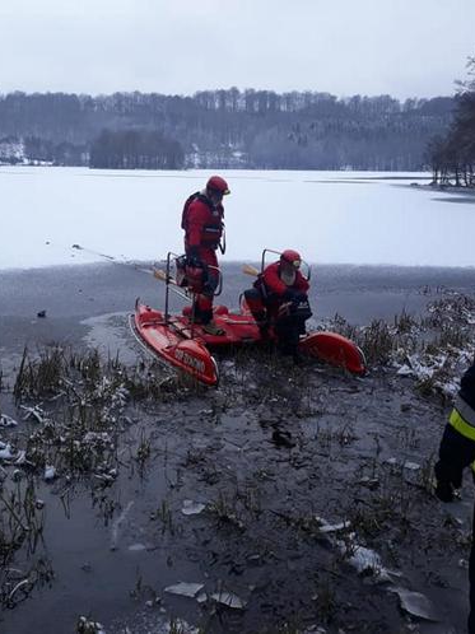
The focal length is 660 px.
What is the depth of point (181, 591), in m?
3.679
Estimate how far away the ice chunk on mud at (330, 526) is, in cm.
424.6
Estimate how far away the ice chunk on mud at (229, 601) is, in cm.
357.0
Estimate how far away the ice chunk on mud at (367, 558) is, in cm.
390.0
